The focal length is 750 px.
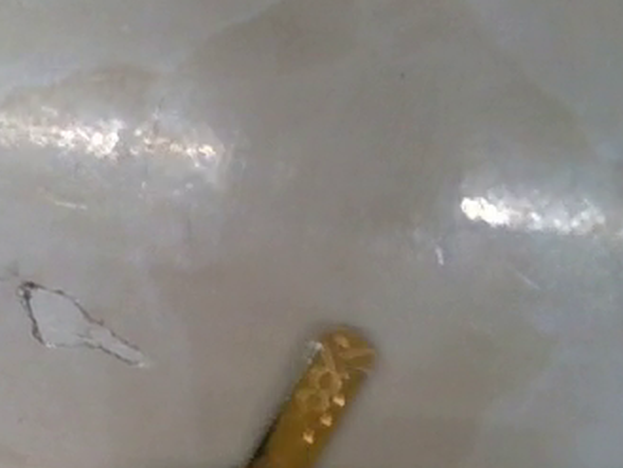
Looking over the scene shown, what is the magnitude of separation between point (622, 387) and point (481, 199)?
2.7cm

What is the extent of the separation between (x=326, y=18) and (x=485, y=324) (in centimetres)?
3.8

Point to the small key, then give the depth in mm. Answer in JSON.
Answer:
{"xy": [303, 421], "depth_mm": 88}

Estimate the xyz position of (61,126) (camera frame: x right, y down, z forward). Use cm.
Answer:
(-2.9, -1.2, 8.4)

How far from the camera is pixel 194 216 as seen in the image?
0.09 m

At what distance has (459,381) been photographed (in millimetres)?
87

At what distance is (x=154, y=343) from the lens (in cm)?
8.7

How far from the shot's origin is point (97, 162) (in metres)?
0.09

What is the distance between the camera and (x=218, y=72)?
84 millimetres

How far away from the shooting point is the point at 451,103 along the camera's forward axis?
8.4 centimetres

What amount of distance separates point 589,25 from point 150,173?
4.9 centimetres

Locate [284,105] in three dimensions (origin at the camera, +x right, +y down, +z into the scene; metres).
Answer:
(-0.003, -0.014, 0.084)

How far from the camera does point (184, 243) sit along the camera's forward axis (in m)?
0.09

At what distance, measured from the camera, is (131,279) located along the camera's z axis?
3.40 inches

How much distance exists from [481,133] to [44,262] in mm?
52
